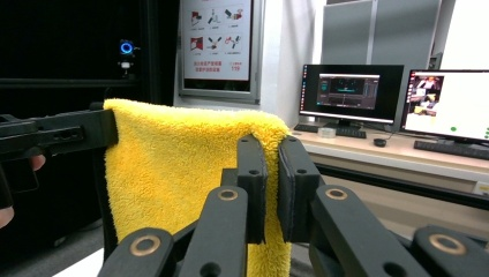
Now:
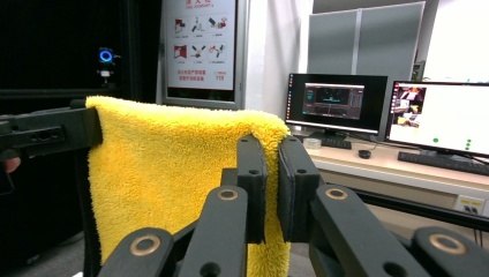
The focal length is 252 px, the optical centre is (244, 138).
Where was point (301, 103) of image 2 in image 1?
[315, 94]
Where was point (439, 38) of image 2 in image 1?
[458, 28]
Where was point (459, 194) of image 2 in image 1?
[478, 181]
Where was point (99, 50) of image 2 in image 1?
[120, 42]
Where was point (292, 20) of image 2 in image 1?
[307, 11]
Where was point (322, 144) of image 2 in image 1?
[337, 134]
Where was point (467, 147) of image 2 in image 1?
[486, 135]
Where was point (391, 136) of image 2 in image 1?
[407, 126]
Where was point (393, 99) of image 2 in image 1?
[410, 88]
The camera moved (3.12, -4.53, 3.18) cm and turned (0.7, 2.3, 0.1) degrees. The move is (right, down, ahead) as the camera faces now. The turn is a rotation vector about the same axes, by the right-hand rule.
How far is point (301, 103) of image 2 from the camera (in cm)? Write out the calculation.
In image 1: (315, 94)
Lens distortion: small
Corrected for the turn = (315, 94) rotated by (-0.7, -2.3, -0.1) degrees = (304, 97)
Shift in y = 97 - 103 = -6 px, too small to triangulate
Estimated depth: about 173.7 cm
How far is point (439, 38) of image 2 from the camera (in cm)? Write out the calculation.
In image 1: (458, 28)
Lens distortion: small
Corrected for the turn = (458, 28) rotated by (-0.7, -2.3, -0.1) degrees = (440, 35)
Shift in y = 35 - 38 = -3 px, too small to triangulate
Estimated depth: about 259.4 cm
